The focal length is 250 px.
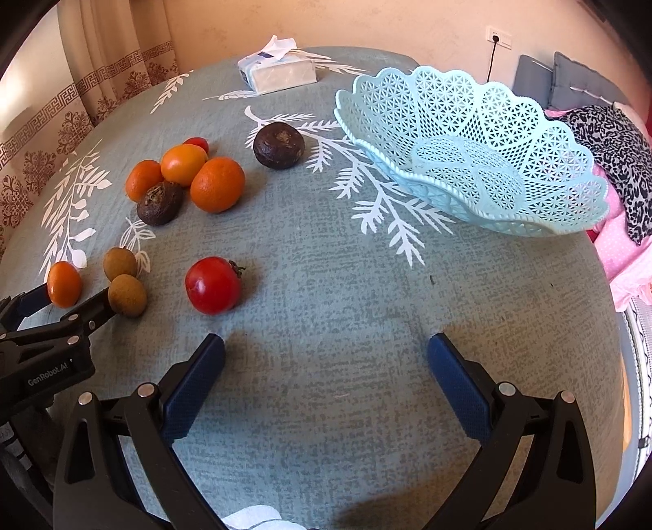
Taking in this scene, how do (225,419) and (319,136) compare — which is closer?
(225,419)

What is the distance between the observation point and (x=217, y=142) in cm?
21.7

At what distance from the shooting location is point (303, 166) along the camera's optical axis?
0.602 ft

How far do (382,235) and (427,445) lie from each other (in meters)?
0.115

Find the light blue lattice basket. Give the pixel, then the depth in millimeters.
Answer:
(469, 135), 191 millimeters

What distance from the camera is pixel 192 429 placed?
3.39 inches

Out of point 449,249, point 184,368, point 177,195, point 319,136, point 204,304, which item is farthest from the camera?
point 319,136

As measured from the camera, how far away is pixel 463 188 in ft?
0.520

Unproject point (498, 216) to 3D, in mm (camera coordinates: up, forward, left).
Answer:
(21, 84, -73)

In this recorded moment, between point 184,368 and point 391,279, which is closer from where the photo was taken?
point 184,368

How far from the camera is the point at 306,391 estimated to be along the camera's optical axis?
99 millimetres

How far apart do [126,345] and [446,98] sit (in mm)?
334

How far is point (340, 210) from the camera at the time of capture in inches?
6.15

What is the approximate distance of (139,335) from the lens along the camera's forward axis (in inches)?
4.50

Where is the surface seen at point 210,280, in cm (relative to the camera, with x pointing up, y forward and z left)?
(-0.6, 10.9, 5.2)

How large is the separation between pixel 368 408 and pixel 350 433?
13 millimetres

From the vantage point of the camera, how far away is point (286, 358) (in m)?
0.108

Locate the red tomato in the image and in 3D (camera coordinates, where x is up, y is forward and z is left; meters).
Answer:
[212,284], at (-0.008, 0.109, 0.052)

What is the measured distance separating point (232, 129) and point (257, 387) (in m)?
0.250
